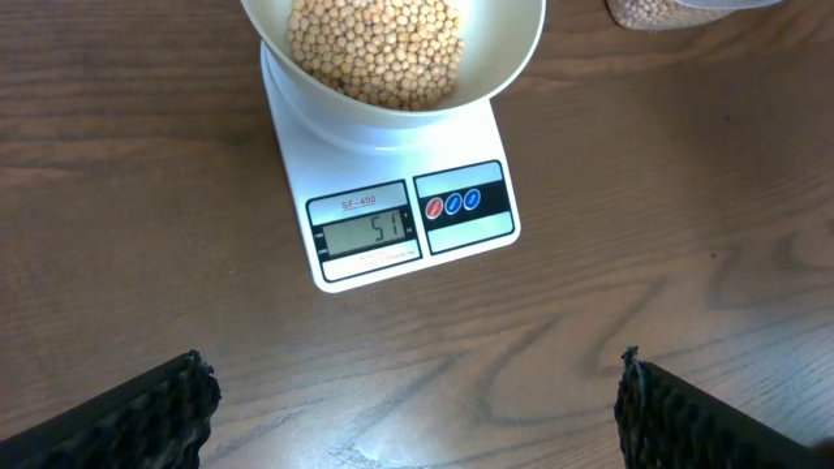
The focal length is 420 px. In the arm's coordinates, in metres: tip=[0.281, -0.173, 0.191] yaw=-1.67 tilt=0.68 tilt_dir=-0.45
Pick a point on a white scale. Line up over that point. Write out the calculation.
White scale: pixel (404, 197)
Spot straight below the gripper: (339, 334)
Offset right in the picture ≈ 0.038 m
Offset up in the picture ≈ 0.091 m
Picture right, in the arm's axes = (cos(yaw), sin(yaw)) = (cos(-1.67), sin(-1.67)) = (-0.099, -0.995)
Picture up, in the arm's axes = (-sin(yaw), cos(yaw)) = (0.995, -0.099)
Move = offset right · picture right + offset up · picture up = 0.038 · (-0.099, -0.995) + 0.091 · (0.995, -0.099) = (0.087, -0.047) m
Goal = tip + move = (0.281, -0.173) + (0.087, -0.047) = (0.368, -0.220) m
Distance to move = √(0.087² + (-0.047)²) = 0.099 m
Lined up already (within 0.02 m)? 0.099 ≥ 0.02, so no
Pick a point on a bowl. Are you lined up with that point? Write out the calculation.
Bowl: pixel (502, 21)
Spot straight below the gripper: (339, 334)
Offset right in the picture ≈ 0.084 m
Offset up in the picture ≈ 0.190 m
Picture right, in the arm's axes = (cos(yaw), sin(yaw)) = (cos(-1.67), sin(-1.67)) = (-0.099, -0.995)
Picture up, in the arm's axes = (-sin(yaw), cos(yaw)) = (0.995, -0.099)
Move = offset right · picture right + offset up · picture up = 0.084 · (-0.099, -0.995) + 0.190 · (0.995, -0.099) = (0.181, -0.102) m
Goal = tip + move = (0.281, -0.173) + (0.181, -0.102) = (0.462, -0.275) m
Distance to move = √(0.181² + (-0.102)²) = 0.208 m
Lined up (within 0.02 m)? 0.208 ≥ 0.02, so no
